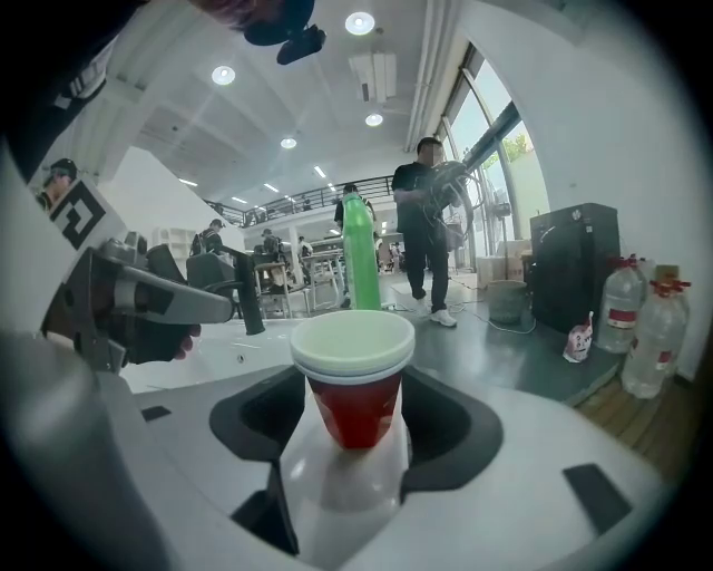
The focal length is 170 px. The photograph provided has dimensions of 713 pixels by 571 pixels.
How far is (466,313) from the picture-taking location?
1.505m

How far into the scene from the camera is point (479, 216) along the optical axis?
9.887ft

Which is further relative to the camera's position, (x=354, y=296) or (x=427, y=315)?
(x=427, y=315)

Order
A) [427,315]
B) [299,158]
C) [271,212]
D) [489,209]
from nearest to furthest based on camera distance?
[427,315] → [489,209] → [299,158] → [271,212]

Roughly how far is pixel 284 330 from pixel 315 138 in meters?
6.757

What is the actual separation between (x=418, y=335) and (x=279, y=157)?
7216 millimetres

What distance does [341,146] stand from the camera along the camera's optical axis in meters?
5.029

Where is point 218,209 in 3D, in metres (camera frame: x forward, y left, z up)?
(5.607, 5.857, 3.213)

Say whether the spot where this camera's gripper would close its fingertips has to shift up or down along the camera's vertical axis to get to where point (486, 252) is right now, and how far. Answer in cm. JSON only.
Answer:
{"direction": "up", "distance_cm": 73.5}

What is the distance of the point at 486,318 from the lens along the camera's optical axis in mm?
1305

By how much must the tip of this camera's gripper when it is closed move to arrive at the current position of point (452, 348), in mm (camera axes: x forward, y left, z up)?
(906, -656, -379)

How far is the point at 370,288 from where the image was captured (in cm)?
22.4

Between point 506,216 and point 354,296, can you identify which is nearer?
point 354,296

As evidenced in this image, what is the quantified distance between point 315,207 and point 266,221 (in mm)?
2141

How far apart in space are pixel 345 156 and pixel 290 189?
8.515ft

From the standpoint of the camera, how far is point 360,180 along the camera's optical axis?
5.457 meters

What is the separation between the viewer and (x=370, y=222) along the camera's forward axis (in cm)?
21.5

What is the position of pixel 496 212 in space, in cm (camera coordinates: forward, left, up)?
(147.9, -155.4, 80.8)

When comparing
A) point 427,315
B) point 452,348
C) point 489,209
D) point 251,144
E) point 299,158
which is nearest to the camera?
point 452,348

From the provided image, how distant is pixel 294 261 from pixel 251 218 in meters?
3.213

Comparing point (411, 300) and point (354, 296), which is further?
point (411, 300)

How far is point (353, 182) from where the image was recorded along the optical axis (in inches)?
217.26

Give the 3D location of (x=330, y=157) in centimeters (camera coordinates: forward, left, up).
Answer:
(543.4, 100.6, 478.9)

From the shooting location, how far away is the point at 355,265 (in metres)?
0.221

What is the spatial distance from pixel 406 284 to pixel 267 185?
705.8cm

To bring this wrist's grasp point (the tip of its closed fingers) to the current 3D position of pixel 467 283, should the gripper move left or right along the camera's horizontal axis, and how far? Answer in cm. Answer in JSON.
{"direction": "right", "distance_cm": 193.2}

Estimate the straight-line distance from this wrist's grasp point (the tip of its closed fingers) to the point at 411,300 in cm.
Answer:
227.1
